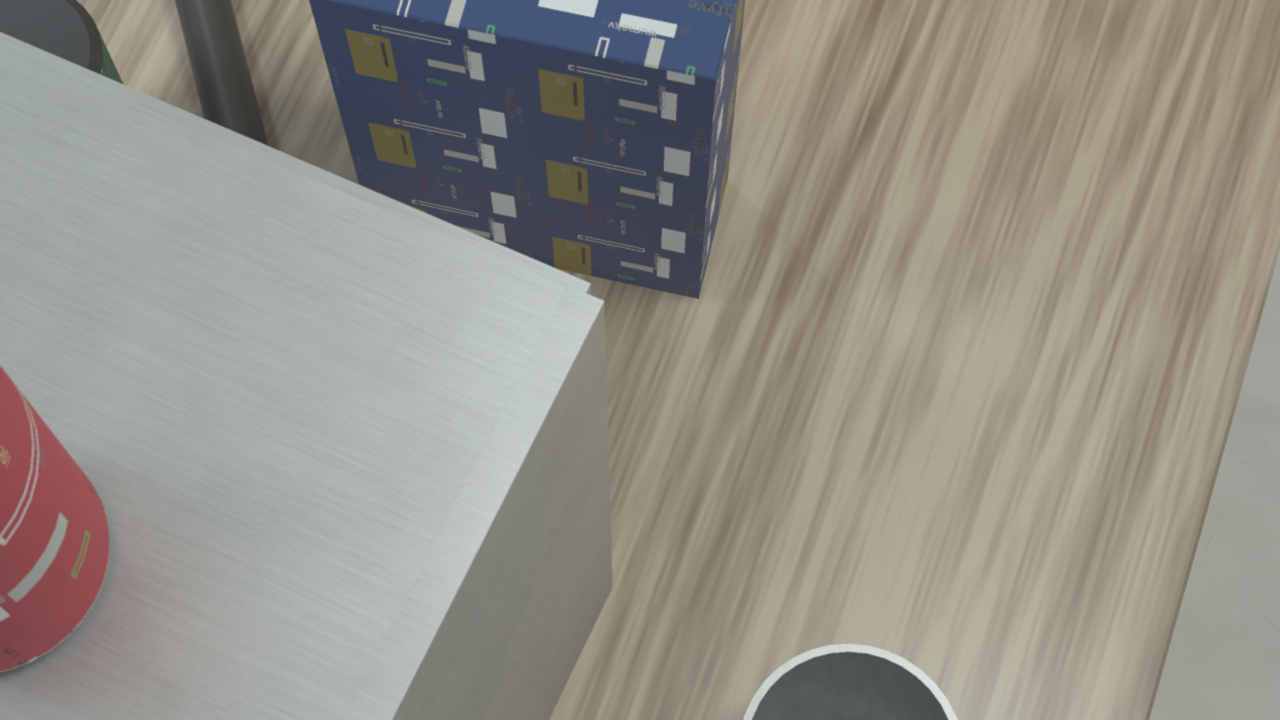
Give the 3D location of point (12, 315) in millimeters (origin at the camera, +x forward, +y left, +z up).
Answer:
(590, 177, 13)

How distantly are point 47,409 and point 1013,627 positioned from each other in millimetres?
446

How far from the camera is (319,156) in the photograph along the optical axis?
3.123 feet

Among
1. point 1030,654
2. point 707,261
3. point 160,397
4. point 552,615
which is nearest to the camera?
point 160,397

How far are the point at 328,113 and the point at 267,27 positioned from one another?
5.5cm

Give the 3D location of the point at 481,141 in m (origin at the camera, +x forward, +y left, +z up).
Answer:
(0.830, 0.063, 0.087)

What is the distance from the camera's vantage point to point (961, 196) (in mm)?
946

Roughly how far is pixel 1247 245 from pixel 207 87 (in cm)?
47.2

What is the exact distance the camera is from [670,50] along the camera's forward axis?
74.5cm

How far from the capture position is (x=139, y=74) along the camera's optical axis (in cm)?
96.7

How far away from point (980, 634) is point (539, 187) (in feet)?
0.857

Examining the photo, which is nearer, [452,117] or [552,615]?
[552,615]

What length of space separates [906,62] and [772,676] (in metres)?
0.327

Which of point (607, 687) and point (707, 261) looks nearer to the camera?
point (607, 687)

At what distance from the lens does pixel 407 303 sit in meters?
0.592

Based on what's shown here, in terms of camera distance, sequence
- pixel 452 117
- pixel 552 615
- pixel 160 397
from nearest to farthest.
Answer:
pixel 160 397 < pixel 552 615 < pixel 452 117

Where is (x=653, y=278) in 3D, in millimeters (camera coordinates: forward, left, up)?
(917, -6, 36)

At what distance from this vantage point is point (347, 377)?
1.915ft

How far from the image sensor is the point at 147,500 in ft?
1.871

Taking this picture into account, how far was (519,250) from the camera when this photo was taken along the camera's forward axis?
3.025 ft

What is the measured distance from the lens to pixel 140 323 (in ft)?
1.934

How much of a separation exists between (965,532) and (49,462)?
1.571 feet
